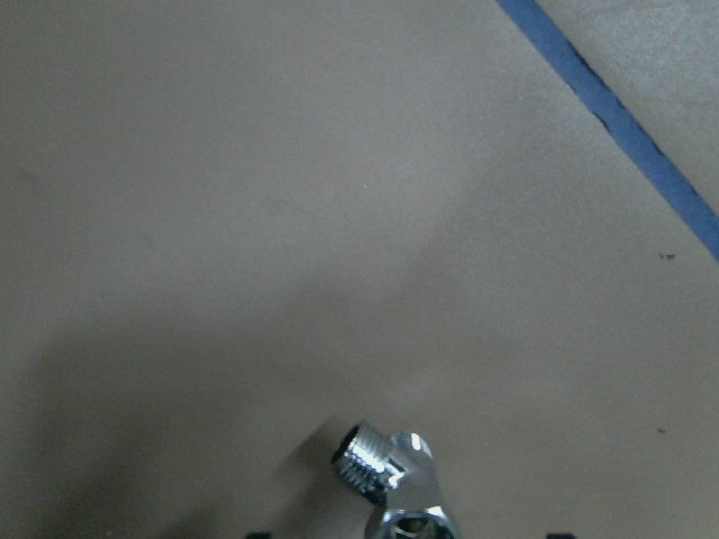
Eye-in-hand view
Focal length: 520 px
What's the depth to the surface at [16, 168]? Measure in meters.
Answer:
approximately 0.189 m
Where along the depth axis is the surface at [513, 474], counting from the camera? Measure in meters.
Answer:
approximately 0.194 m
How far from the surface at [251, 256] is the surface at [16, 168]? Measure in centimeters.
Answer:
approximately 9.1 cm
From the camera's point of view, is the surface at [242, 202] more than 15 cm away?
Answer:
yes
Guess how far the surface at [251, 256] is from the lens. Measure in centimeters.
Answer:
approximately 18.9 cm
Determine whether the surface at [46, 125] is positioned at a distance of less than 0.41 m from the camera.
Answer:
yes
